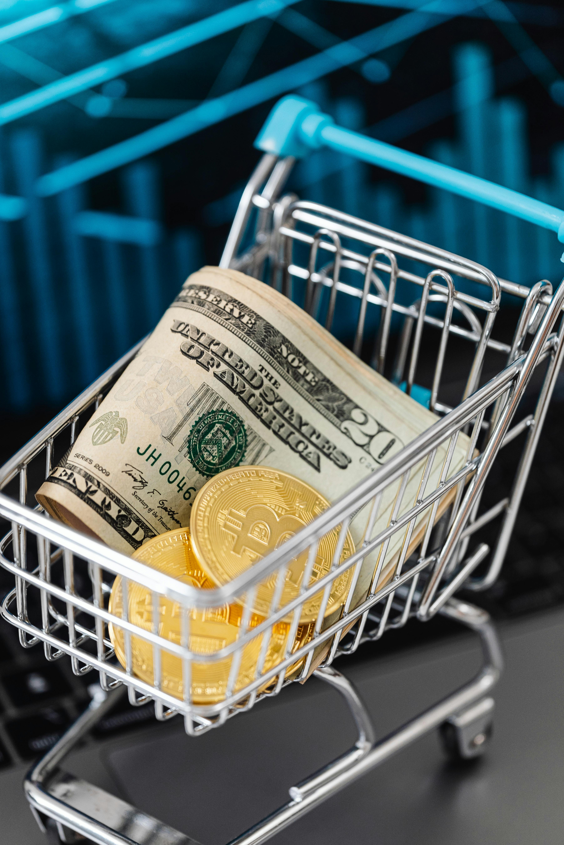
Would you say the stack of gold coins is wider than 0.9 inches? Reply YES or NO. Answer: YES
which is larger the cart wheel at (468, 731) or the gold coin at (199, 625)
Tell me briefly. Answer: The gold coin is physically larger.
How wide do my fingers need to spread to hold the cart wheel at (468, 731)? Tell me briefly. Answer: Looks like 0.5 inches.
